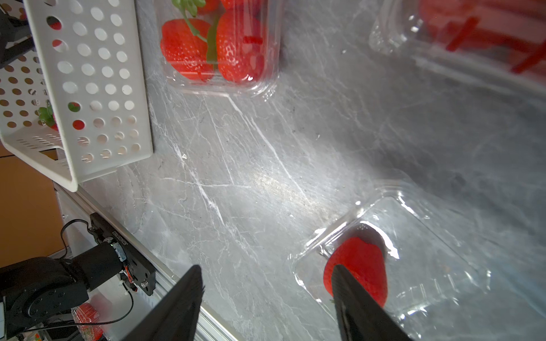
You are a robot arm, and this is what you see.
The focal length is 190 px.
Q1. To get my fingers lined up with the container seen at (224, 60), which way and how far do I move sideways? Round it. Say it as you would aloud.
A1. left three centimetres

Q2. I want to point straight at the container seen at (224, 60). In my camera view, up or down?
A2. up

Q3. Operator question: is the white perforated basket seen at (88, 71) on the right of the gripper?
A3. no

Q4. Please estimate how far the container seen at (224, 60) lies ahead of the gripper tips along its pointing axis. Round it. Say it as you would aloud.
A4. seven centimetres

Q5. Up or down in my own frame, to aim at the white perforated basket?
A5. up

